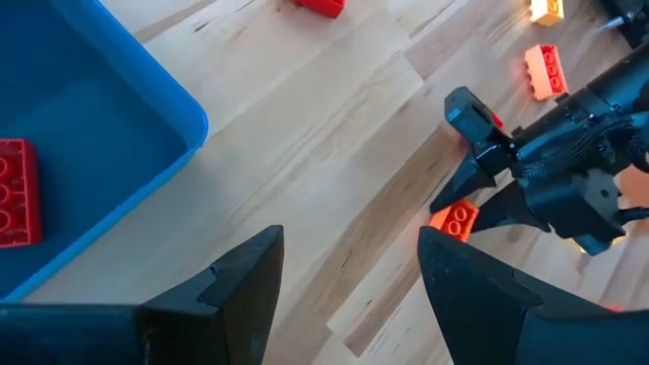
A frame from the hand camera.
left/right + up/down from the gripper's centerline to the blue bin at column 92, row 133
In millimeters, please. No need to be exact. left: 180 mm, up: 11 mm
The red brick — how far ahead of the fingertips along the approach axis, in millimeters? No need to be exact. 88 mm
Teleop check — nudging the hand 100 mm forward, would it still be short of the blue bin? Answer yes or no. yes
For alignment with the red brick, is a rightward move of the end effector required? Answer yes or no. no
